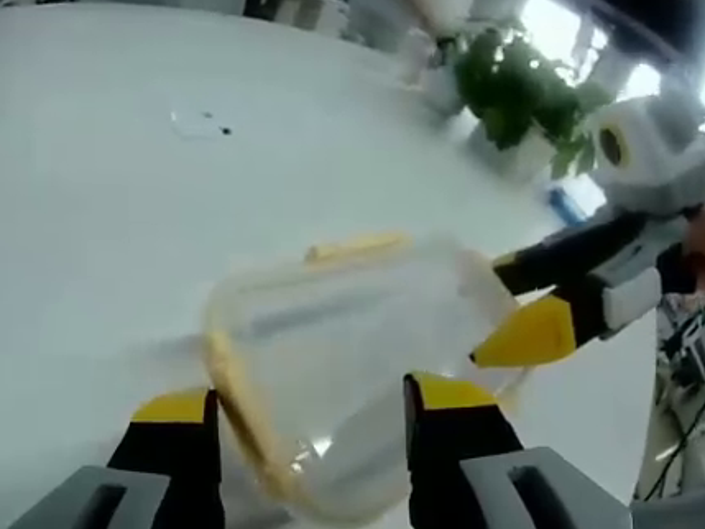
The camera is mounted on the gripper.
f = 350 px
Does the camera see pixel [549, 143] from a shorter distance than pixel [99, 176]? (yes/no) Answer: no
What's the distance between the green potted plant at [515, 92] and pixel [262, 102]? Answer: 0.458 m
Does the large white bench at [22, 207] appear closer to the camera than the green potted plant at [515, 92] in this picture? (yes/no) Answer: yes
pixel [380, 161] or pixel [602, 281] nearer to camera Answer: pixel [602, 281]
